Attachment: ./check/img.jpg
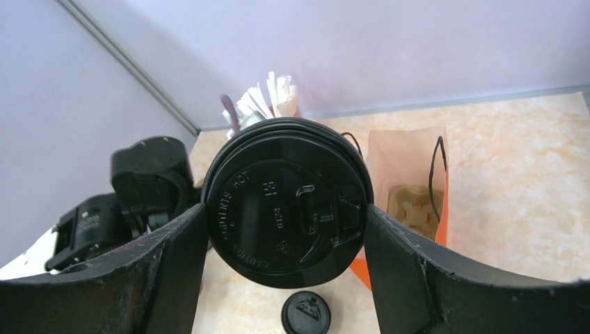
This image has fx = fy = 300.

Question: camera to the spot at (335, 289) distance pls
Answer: I'd estimate 24.7 inches.

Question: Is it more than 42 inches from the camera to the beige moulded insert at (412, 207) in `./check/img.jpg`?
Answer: No.

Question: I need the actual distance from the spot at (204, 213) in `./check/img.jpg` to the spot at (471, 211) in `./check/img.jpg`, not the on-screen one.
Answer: I'd say 24.6 inches.

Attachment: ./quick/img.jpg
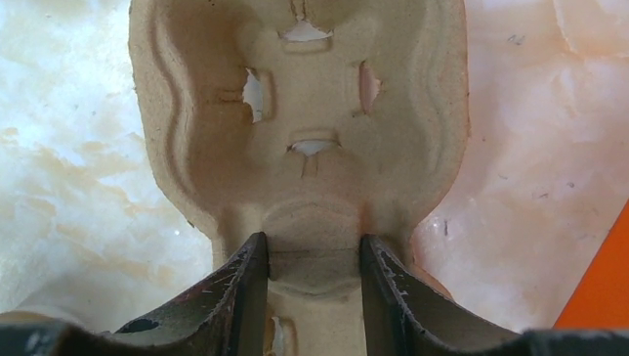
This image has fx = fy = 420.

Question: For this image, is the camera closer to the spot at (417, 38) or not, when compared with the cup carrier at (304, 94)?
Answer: Yes.

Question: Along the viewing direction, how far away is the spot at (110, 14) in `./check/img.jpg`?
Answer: Close to 32.1 inches.

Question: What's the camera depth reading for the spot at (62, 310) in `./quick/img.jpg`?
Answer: I'd estimate 8.2 inches.

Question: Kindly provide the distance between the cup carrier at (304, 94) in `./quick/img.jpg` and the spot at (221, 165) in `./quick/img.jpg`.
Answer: Looks like 1.8 inches.

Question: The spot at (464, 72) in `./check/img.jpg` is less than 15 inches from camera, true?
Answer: No.

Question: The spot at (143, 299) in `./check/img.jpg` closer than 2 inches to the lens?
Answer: No.

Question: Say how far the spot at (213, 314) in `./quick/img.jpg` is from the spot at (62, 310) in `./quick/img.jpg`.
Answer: 6.7 inches or so.

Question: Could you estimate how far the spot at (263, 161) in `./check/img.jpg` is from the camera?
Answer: Its depth is about 5.5 inches.

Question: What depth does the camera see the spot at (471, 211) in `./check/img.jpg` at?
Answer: Its depth is about 24.0 inches.

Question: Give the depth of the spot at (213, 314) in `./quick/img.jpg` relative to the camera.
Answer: 3.1 inches, roughly.

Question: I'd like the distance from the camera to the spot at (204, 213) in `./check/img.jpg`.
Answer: 5.2 inches.

